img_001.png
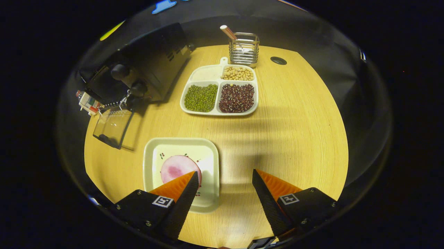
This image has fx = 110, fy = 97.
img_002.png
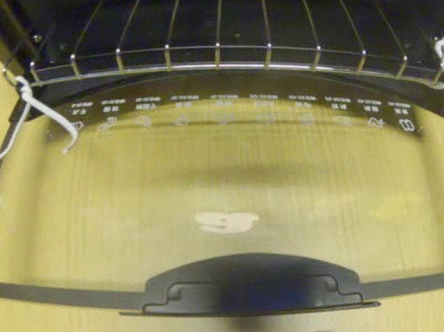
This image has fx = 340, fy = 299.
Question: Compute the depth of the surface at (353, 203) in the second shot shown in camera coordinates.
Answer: approximately 6 in

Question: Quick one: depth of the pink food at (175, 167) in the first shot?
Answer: approximately 6 in

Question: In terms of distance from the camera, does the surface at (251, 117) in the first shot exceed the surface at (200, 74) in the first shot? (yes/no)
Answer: no

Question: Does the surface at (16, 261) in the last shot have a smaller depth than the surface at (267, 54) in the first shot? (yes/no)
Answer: yes

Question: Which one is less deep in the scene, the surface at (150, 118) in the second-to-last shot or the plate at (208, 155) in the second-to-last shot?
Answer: the plate at (208, 155) in the second-to-last shot

